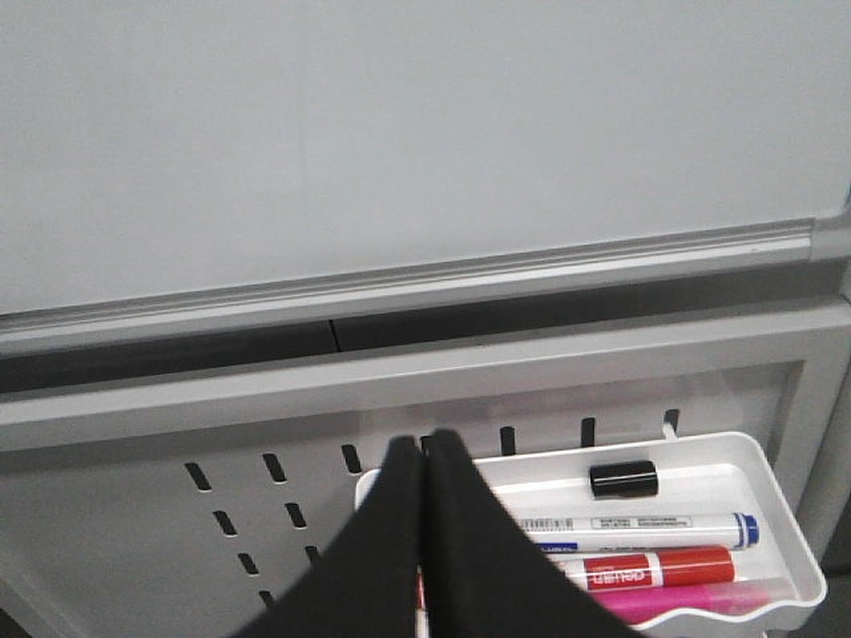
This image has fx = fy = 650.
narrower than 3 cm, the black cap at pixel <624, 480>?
yes
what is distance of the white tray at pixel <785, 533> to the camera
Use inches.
The camera sees the white tray at pixel <785, 533> at a depth of 11.2 in.
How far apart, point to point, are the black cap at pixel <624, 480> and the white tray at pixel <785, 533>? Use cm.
Measured in 3D, the distance from the black cap at pixel <624, 480> to the white tray at pixel <785, 533> is 7.0 cm.
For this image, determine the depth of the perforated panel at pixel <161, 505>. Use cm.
The perforated panel at pixel <161, 505> has a depth from the camera of 35.4 cm.
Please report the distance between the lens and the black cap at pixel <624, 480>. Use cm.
The depth of the black cap at pixel <624, 480> is 32.0 cm.
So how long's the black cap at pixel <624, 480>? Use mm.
Tip to tip, the black cap at pixel <624, 480> measures about 32 mm.
